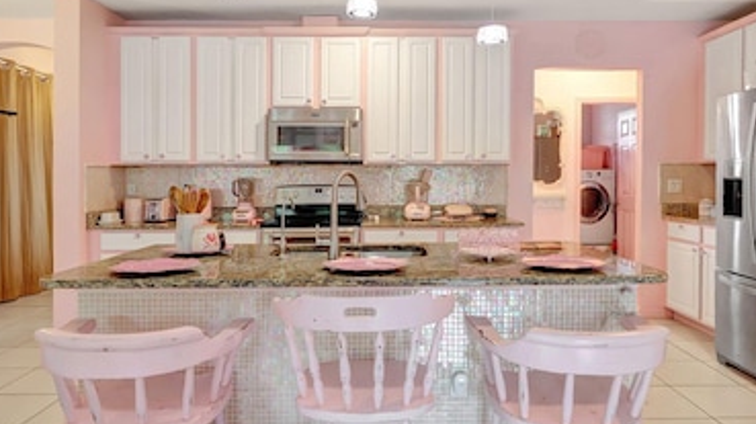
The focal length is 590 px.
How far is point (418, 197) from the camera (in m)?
4.914
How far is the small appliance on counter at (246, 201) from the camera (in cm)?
491.8
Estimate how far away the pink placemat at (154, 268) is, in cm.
210.1
